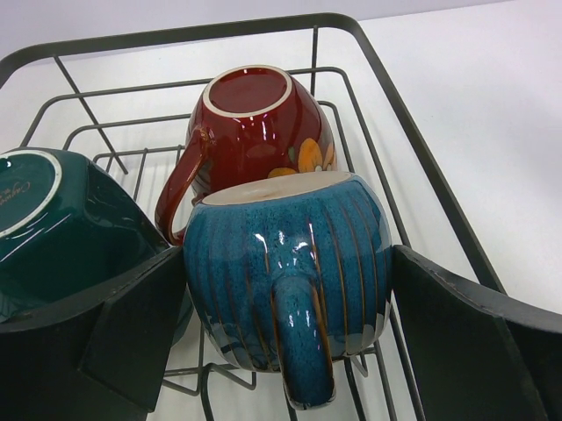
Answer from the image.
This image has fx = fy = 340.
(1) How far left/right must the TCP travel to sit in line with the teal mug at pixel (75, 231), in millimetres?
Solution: left 78
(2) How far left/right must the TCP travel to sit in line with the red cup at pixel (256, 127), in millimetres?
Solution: left 18
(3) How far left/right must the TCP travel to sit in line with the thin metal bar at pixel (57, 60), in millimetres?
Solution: left 178
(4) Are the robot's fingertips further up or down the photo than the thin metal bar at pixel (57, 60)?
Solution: down
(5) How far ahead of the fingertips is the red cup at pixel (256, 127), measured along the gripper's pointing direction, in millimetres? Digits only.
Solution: 82
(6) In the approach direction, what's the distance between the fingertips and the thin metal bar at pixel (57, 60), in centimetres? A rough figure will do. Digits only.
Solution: 17
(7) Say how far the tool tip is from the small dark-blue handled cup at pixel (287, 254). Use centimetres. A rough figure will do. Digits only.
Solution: 4
